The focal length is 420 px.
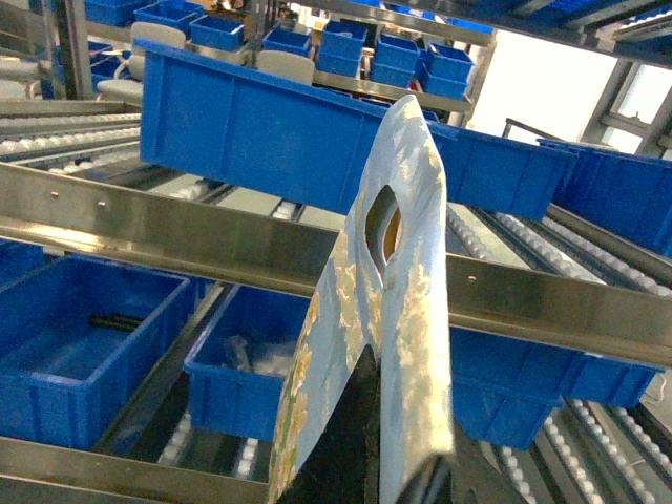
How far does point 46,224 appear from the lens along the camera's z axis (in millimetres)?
537

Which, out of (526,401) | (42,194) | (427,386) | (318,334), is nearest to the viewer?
(427,386)

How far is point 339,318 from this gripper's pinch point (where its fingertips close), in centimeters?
3.3

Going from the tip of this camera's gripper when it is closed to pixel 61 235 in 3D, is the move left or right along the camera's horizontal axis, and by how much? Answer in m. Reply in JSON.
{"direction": "left", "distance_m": 0.375}

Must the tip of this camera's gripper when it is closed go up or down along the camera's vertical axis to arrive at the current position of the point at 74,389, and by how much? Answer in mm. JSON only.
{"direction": "down", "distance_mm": 197}

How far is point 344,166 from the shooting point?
24.89 inches

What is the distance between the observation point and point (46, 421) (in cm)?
76.8

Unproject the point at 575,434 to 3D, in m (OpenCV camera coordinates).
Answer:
(0.666, 0.496, 1.208)

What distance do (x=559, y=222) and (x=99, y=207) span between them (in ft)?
3.589

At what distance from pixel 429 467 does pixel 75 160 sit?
1004 mm

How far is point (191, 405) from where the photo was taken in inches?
34.10

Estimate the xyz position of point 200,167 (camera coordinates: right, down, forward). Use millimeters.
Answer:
(-223, -146, 649)

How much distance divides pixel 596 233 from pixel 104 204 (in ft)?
3.322

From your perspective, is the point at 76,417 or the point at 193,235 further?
the point at 76,417

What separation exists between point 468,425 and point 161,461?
683 millimetres

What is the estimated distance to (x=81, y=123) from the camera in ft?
3.505

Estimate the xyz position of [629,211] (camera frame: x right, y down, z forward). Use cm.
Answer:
(63.6, -11.3, 93.5)

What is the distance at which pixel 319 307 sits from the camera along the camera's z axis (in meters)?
0.158

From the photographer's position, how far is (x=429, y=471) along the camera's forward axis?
0.064 meters

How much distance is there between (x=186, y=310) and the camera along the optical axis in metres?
1.175

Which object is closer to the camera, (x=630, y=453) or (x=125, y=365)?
(x=125, y=365)

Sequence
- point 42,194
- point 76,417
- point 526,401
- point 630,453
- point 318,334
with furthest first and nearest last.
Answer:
point 630,453 → point 526,401 → point 76,417 → point 42,194 → point 318,334

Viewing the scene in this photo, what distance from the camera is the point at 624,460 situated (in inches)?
44.32

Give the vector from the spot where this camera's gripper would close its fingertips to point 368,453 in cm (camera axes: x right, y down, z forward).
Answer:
(-0.5, 0.8, -3.4)

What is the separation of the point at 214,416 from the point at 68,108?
35.29 inches

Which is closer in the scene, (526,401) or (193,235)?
(193,235)

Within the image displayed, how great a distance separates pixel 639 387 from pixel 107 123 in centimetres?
170.9
